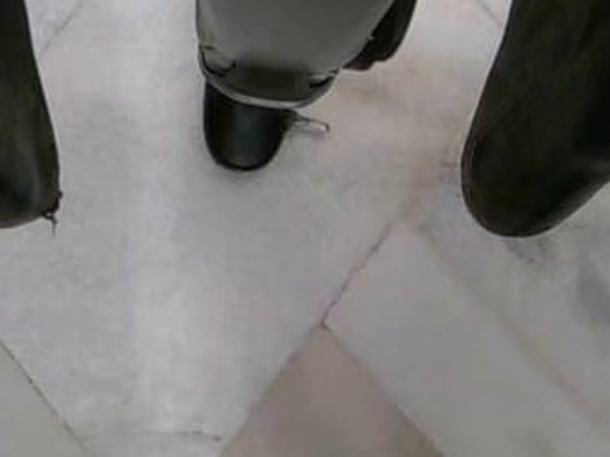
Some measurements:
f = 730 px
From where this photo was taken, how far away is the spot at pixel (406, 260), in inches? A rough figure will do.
25 in

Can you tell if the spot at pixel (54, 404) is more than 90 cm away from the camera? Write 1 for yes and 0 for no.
0

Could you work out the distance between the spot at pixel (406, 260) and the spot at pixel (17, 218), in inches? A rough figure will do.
22 in

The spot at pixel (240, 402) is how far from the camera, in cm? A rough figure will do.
60 cm

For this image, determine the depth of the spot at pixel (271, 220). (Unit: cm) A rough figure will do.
61 cm

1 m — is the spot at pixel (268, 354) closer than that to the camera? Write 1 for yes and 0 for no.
1

